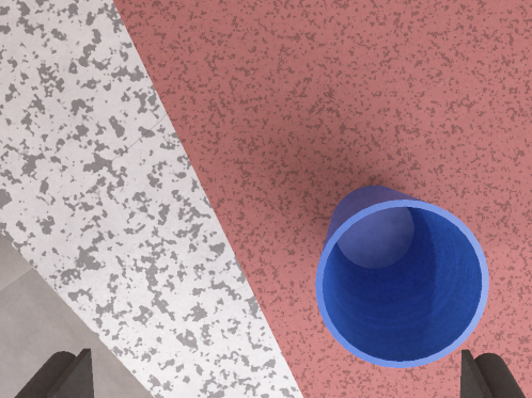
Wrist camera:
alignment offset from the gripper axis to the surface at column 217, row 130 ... 2.0 inches left and 1.1 inches up
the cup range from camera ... 12.5 inches
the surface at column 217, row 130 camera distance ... 13.0 inches
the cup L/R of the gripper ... Right
